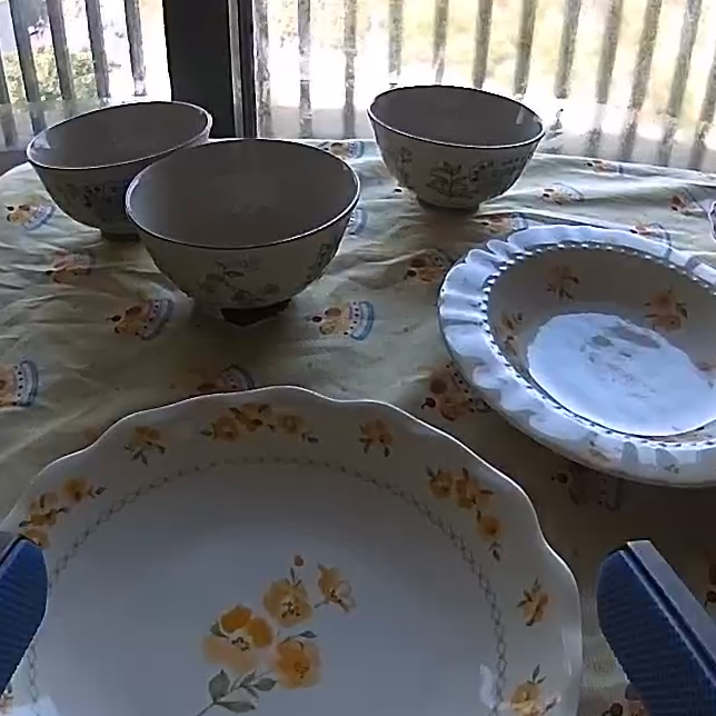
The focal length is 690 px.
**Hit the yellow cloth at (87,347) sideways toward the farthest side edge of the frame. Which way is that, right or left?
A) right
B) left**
A) right

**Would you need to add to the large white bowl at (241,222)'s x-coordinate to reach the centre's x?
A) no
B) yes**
B) yes

